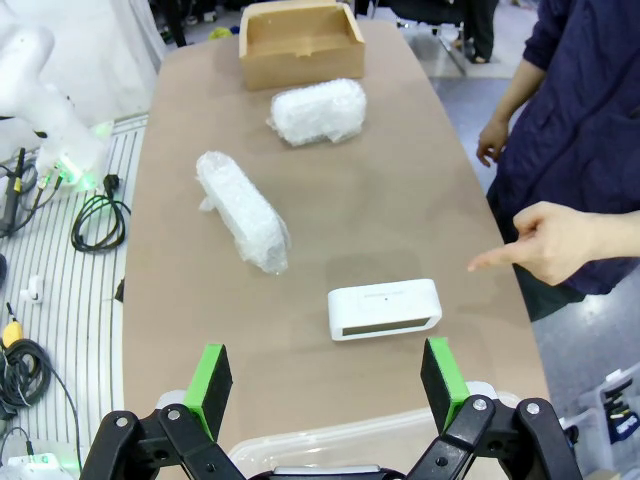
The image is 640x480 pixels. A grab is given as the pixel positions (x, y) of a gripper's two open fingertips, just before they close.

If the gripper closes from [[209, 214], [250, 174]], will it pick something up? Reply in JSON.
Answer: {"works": true}

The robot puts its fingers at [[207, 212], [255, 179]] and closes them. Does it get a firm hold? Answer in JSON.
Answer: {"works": true}

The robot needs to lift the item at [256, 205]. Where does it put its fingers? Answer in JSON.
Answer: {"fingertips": [[210, 213], [256, 182]]}

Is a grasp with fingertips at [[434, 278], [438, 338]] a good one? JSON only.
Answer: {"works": false, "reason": "off_balance"}

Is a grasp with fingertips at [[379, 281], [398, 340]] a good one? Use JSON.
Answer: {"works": true}

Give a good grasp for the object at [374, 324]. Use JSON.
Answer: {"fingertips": [[369, 282], [401, 338]]}

